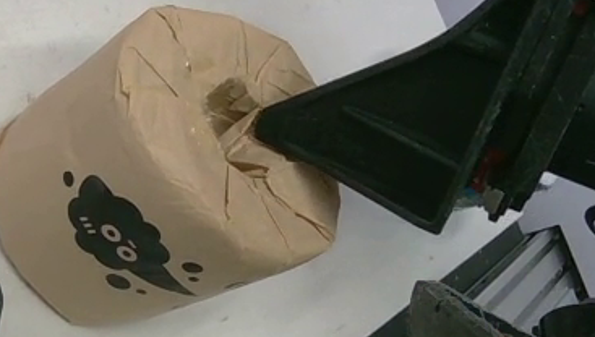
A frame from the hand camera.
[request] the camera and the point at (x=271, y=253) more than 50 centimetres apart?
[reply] no
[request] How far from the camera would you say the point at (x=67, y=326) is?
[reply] approximately 29.7 centimetres
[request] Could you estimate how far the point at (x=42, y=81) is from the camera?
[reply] approximately 33.1 centimetres
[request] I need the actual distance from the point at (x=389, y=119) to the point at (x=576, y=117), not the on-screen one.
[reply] approximately 6.4 centimetres
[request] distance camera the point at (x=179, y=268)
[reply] approximately 24.5 centimetres
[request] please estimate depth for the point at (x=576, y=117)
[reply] approximately 25.4 centimetres
